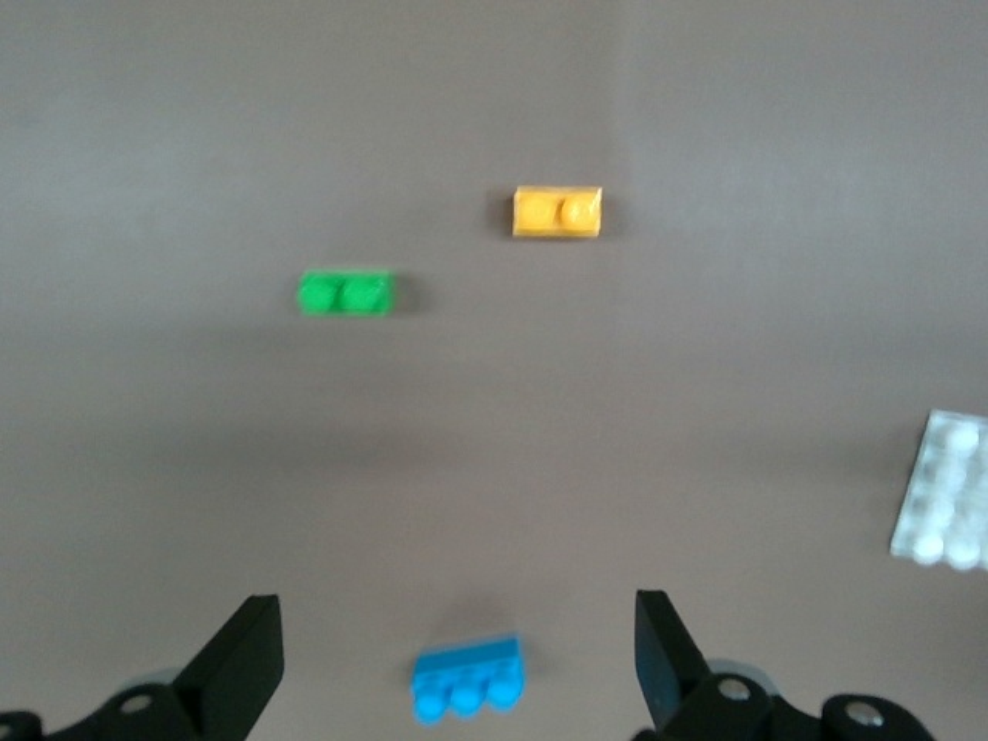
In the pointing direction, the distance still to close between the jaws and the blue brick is 32.0cm.
